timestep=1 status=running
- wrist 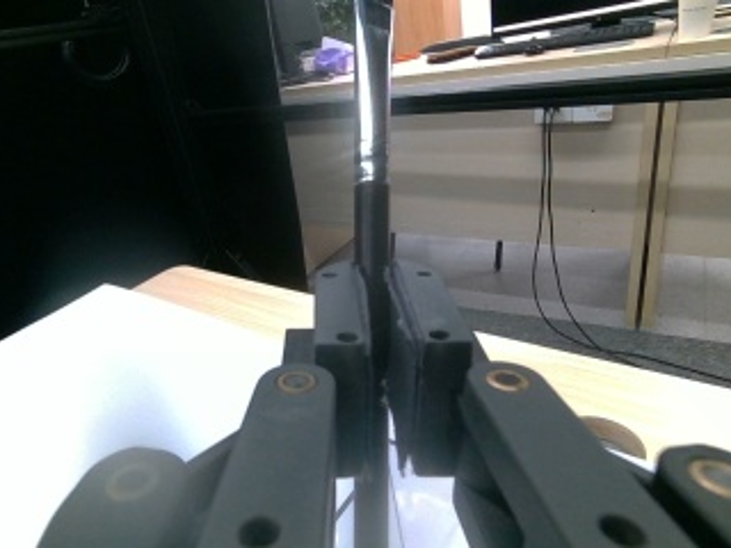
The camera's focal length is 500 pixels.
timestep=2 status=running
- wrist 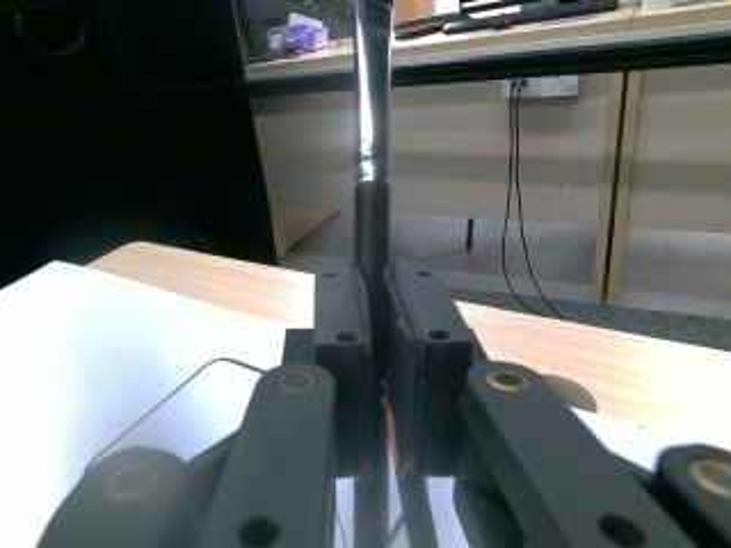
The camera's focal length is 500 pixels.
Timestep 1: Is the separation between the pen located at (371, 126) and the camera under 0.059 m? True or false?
False.
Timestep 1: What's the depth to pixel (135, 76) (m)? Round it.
Approx. 1.4 m.
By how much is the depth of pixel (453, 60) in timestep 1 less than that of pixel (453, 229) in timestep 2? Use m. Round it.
0.5 m.
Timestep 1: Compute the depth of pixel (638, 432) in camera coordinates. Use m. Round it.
Approx. 0.3 m.
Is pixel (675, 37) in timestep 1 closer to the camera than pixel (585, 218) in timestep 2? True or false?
True.
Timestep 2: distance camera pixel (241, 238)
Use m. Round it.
Approx. 1.5 m.
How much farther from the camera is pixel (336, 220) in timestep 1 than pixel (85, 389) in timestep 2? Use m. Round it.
1.5 m.
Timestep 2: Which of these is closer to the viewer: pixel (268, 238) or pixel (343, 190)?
Pixel (268, 238).
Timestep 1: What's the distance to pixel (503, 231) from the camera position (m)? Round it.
Approx. 1.5 m.
